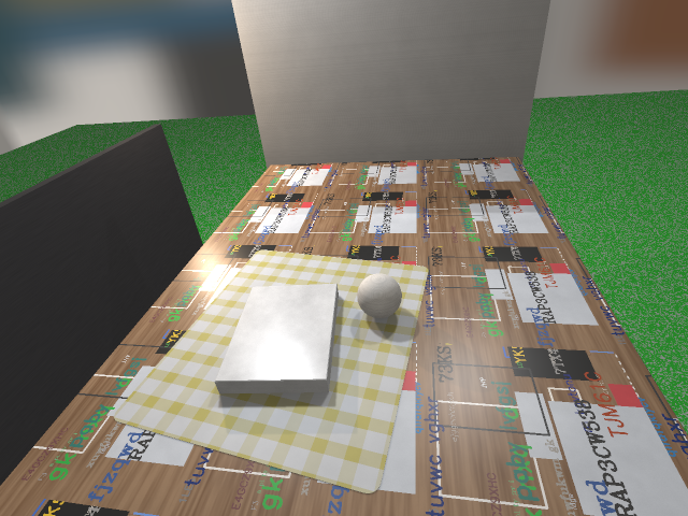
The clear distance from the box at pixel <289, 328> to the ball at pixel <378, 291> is 2.9 cm.
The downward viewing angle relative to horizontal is 34 degrees.
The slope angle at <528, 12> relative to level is 90 degrees.
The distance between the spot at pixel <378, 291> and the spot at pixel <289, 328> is 11.6 cm.
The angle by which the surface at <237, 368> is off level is 0 degrees.
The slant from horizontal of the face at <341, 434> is 0 degrees.
